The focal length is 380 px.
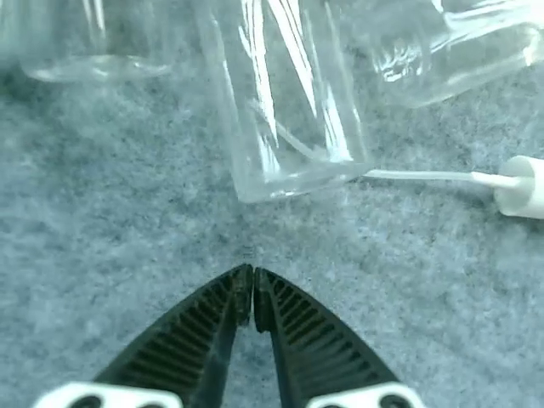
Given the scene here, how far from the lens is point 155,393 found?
0.07 m

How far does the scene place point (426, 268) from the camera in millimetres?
146

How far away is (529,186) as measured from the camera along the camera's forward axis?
138 millimetres

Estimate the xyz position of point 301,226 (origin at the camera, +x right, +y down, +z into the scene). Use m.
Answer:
(0.007, 0.008, 0.137)

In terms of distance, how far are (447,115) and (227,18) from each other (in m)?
0.09

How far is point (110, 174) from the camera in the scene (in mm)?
126

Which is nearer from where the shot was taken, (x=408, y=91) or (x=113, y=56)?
(x=113, y=56)

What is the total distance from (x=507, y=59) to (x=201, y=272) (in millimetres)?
152

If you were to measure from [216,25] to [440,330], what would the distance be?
13.9 centimetres

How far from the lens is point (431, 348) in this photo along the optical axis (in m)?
0.14

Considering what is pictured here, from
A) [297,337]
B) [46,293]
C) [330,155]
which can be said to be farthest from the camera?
[330,155]

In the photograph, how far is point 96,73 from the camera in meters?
0.13

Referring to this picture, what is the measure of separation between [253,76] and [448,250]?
0.10 meters

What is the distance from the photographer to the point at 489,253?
152 mm

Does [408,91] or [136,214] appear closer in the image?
[136,214]

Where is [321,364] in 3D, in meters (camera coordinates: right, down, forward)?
(0.009, 0.036, 0.086)

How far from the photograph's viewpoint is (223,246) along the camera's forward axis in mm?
131
